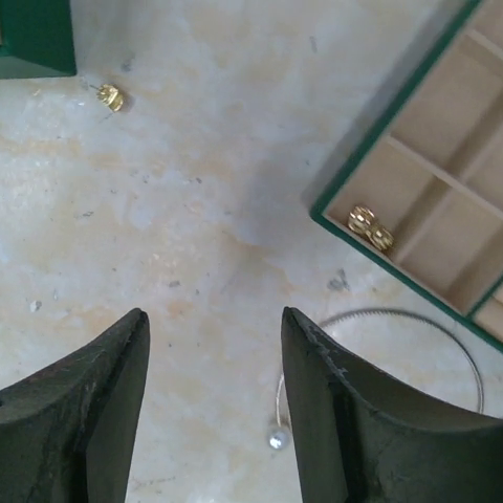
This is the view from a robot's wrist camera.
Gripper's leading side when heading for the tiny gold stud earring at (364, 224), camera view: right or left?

Right.

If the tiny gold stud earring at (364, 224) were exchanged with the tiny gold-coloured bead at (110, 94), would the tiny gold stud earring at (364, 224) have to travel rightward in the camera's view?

No.

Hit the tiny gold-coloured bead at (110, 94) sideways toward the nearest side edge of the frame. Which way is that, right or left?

Left.

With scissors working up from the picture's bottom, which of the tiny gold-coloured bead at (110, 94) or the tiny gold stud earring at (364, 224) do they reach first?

The tiny gold stud earring.

